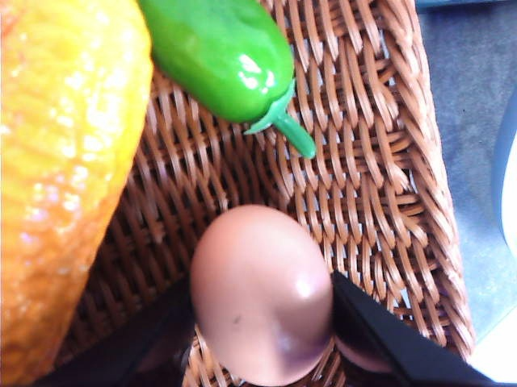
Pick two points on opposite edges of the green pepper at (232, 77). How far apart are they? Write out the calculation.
Real size: about 3.1 cm
Edge pixels: (185, 89), (293, 62)
Size in the image = sqrt((293 - 185)^2 + (89 - 62)^2) = 111 px
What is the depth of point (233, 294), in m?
0.09
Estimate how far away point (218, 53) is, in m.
0.09
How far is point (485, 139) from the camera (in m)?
0.24
